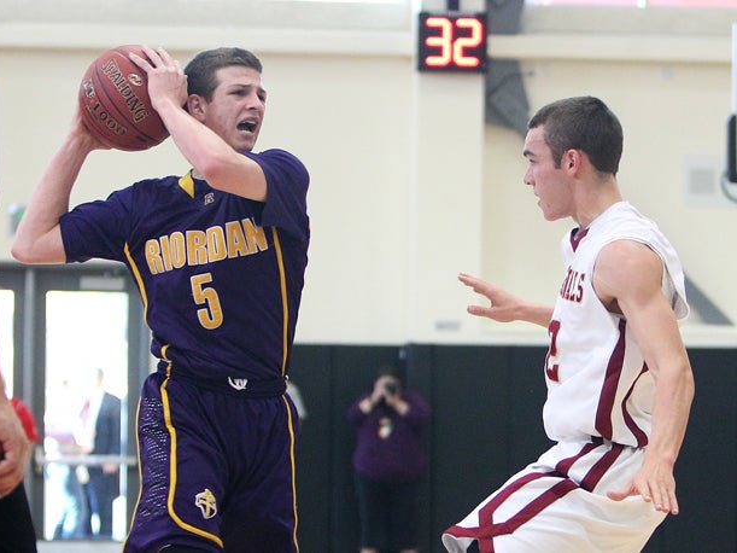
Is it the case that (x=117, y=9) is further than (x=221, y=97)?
Yes

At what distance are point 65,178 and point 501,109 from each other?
12421 millimetres

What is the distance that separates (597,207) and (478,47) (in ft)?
40.1

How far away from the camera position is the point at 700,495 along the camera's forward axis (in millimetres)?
18923

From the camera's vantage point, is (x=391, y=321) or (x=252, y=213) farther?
(x=391, y=321)

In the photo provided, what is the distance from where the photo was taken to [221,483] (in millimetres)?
6203

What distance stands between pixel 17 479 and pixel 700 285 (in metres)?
14.1

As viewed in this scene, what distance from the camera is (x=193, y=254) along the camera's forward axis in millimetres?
6512

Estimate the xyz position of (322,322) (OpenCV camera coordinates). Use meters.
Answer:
(-0.39, 0.39, 19.14)

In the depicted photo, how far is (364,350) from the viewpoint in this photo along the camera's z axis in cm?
1908

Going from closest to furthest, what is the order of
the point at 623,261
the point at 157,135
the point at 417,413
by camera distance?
the point at 623,261
the point at 157,135
the point at 417,413

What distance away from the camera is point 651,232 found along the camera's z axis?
6.15m

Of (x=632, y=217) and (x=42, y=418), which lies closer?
(x=632, y=217)

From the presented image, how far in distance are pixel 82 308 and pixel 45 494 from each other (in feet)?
5.33

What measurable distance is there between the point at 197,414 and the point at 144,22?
13.2 m

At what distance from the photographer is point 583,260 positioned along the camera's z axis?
20.8 ft

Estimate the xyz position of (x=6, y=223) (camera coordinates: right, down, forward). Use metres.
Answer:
(-3.02, -0.44, 18.94)

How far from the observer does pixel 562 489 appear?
19.9ft

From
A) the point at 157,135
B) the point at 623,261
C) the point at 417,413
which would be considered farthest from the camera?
the point at 417,413

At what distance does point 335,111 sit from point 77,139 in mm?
12348

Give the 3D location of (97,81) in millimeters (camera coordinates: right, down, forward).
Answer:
(-828, -594, 6922)

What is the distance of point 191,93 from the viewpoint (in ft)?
22.7

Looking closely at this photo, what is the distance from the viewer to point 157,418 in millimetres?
6379
